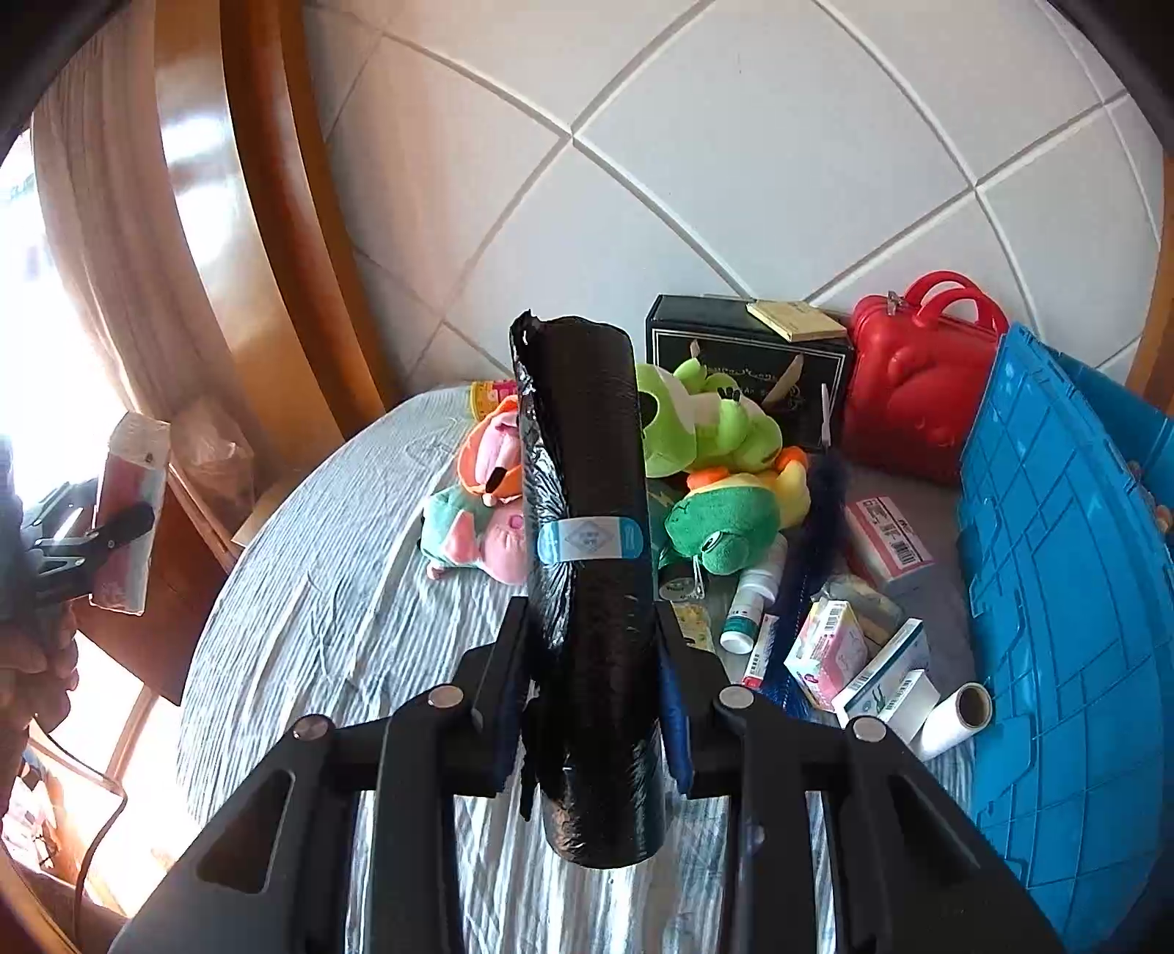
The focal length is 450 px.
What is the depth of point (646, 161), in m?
0.502
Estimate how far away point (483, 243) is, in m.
0.660
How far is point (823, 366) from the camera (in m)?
0.513
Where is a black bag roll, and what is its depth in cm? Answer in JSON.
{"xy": [593, 733], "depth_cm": 9.3}
